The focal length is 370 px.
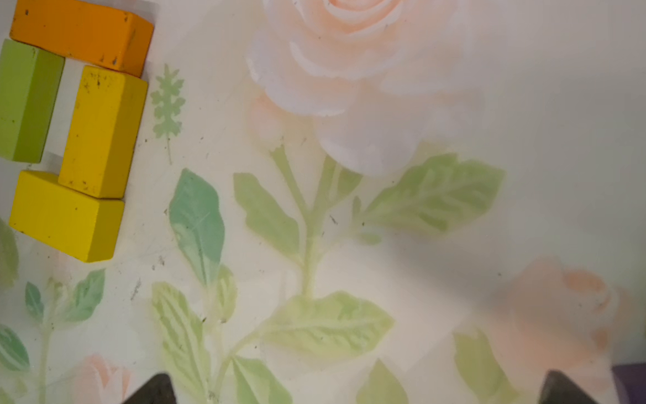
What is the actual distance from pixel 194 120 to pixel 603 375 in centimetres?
20.1

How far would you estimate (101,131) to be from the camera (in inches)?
7.69

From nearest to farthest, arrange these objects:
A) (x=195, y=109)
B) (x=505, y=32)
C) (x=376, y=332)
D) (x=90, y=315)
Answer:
1. (x=505, y=32)
2. (x=376, y=332)
3. (x=195, y=109)
4. (x=90, y=315)

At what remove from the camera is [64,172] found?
0.670 feet

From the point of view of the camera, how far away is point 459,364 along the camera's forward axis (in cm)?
14.7

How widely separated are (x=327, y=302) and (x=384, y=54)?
0.10 meters

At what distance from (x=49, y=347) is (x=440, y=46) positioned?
0.26 meters

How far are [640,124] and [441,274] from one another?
0.289 feet

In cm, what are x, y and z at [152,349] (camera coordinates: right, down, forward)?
(-8.5, 6.9, 20.3)

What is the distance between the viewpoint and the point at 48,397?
0.757 ft

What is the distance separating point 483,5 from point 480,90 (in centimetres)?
3.2

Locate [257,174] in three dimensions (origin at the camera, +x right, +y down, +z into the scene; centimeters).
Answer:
(-3.0, -1.2, 17.9)

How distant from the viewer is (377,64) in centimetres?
15.6

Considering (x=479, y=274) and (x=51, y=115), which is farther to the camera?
(x=51, y=115)

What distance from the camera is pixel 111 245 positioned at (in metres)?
0.21

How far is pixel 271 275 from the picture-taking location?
0.582 feet

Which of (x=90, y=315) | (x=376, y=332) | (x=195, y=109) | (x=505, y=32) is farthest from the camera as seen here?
(x=90, y=315)

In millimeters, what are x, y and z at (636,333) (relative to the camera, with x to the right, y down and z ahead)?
(110, 43, 124)

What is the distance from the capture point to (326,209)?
0.17 metres

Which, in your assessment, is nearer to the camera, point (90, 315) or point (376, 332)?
point (376, 332)

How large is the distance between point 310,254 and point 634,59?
14.4cm

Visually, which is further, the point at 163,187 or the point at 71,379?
the point at 71,379

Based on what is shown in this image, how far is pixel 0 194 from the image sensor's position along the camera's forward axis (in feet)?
0.80
